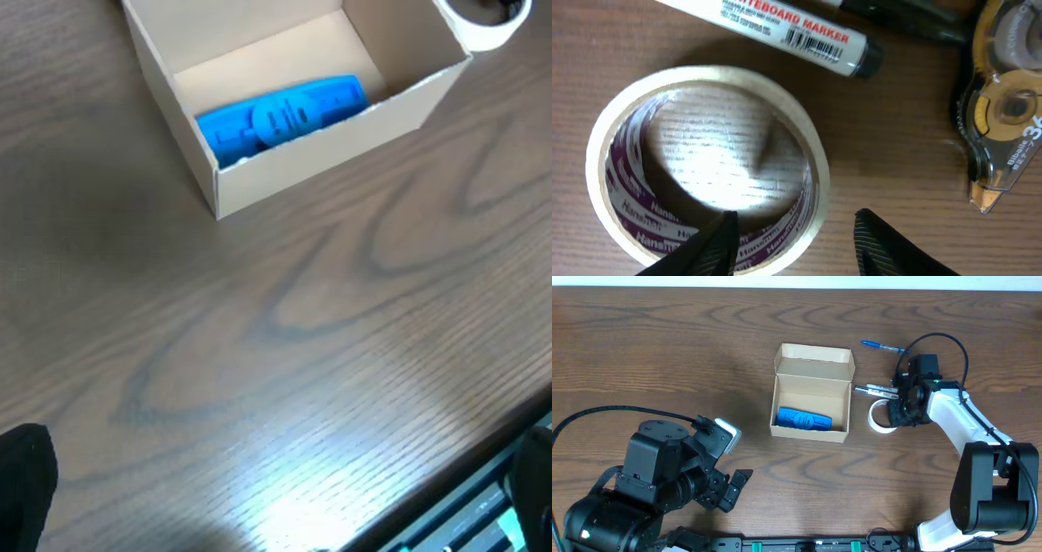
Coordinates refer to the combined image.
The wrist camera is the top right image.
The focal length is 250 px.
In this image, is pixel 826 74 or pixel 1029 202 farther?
pixel 1029 202

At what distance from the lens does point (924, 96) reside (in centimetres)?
10.8

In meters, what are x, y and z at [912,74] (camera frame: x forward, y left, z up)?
(0.105, -0.050, 0.027)

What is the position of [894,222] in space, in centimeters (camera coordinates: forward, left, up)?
(12.6, -5.1, -4.4)

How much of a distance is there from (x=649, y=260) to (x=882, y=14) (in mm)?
132

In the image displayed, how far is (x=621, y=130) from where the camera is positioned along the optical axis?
0.289ft

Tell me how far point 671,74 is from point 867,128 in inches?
3.17

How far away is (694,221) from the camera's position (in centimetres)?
12.4

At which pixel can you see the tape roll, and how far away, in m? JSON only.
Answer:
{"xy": [709, 75], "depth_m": 0.081}

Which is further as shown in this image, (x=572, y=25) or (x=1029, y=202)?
(x=1029, y=202)

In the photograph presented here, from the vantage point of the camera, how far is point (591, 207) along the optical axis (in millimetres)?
120

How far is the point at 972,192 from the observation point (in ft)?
0.389

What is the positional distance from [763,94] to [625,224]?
75mm

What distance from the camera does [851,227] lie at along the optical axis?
0.416ft

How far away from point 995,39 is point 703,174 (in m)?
0.133

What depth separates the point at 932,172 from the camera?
0.390 ft

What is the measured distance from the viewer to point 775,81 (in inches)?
4.13
